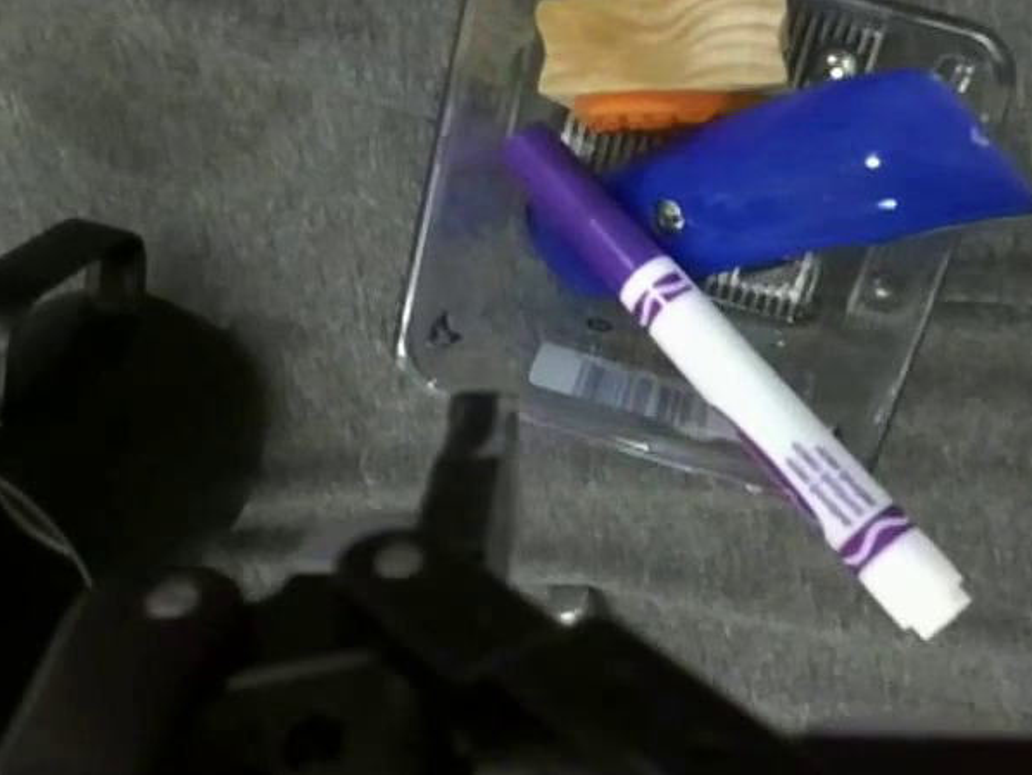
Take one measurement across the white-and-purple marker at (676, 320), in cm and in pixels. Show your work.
Physical size ≈ 13.7 cm
Edge pixels: (511, 138), (951, 622)
Size in pixels = √((951 − 511)² + (622 − 138)²) = 654 px
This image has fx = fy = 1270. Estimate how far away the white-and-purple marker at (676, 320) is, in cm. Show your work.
Depth = focal length × physical size / size in pixels = 1270 × 13.7 / 654 = 26.6 cm
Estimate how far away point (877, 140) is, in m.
0.243
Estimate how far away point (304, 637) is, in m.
0.113
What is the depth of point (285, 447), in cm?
36.7
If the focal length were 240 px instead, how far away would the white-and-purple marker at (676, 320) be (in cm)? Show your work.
Depth = focal length × physical size / size in pixels = 240 × 13.7 / 654 = 5.0 cm
